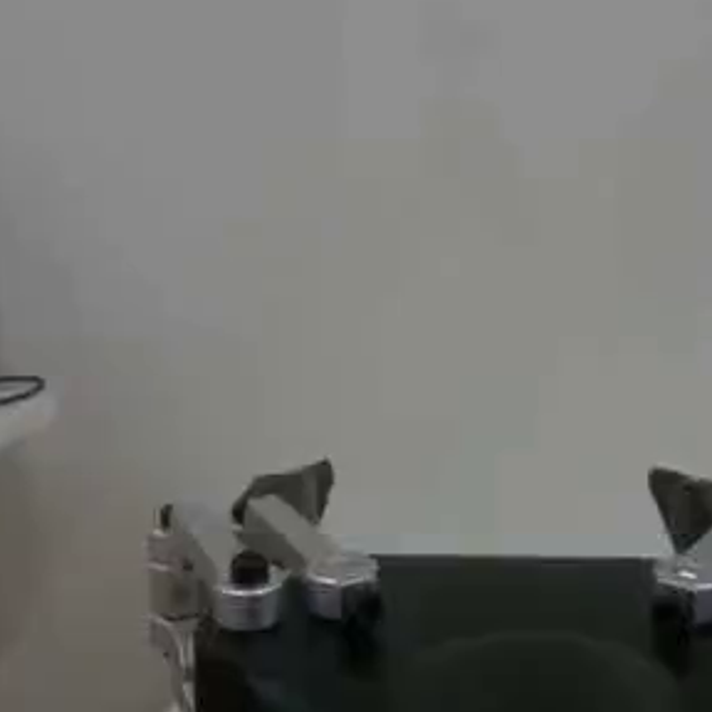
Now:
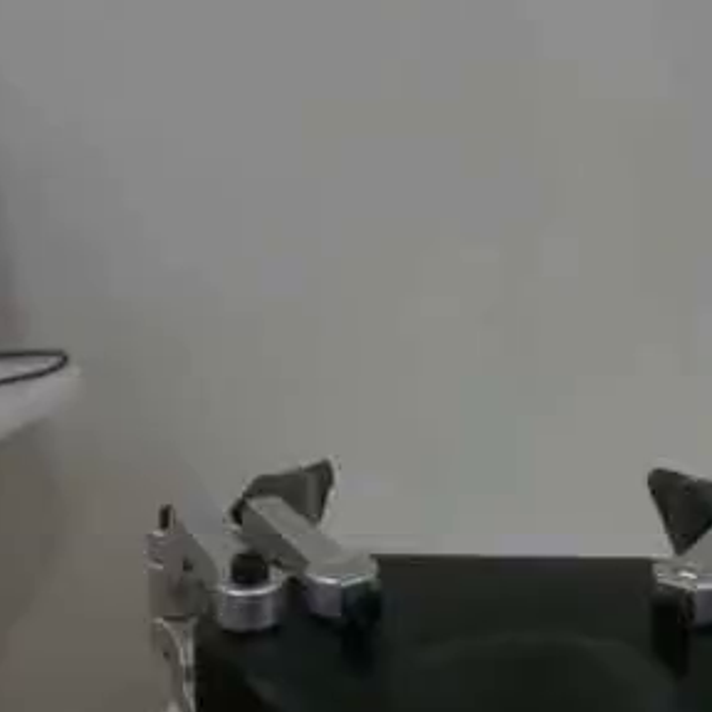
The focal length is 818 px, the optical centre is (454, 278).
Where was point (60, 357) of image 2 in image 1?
[35, 382]
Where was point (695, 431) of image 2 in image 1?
[686, 439]
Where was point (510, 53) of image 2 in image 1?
[486, 62]
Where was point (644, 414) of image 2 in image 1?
[633, 423]
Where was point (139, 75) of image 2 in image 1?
[114, 95]
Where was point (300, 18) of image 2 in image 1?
[274, 33]
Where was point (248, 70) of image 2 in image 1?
[223, 87]
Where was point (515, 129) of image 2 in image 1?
[493, 139]
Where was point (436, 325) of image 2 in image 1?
[419, 339]
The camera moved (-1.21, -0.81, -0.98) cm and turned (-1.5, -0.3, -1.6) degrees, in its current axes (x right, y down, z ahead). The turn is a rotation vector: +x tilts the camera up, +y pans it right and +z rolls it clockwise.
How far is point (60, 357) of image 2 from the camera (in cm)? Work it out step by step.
Same point in image 1: (35, 382)
Lens distortion: small
Corrected for the turn = (35, 382) rotated by (1.5, 0.3, 1.6) degrees = (39, 348)
Disparity in x = 39 − 60 = -21 px
Pixels from centre = 39 − 454 = -415 px
Depth = (focal length × move right − pixels from centre × move ahead) / disparity = (818 × (-1.21) − (-415) × (-0.98)) / (-21) = (-989.78 − 406.7) / (-21) = -1396.48 / (-21) = 66.5 cm
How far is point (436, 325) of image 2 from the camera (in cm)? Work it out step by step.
Same point in image 1: (419, 339)
Lens distortion: small
Corrected for the turn = (419, 339) rotated by (1.5, 0.3, 1.6) degrees = (422, 317)
Disparity in x = 422 − 436 = -14 px
Pixels from centre = 422 − 454 = -32 px
Depth = (focal length × move right − pixels from centre × move ahead) / disparity = (818 × (-1.21) − (-32) × (-0.98)) / (-14) = (-989.78 − 31.36) / (-14) = -1021.14 / (-14) = 72.9 cm
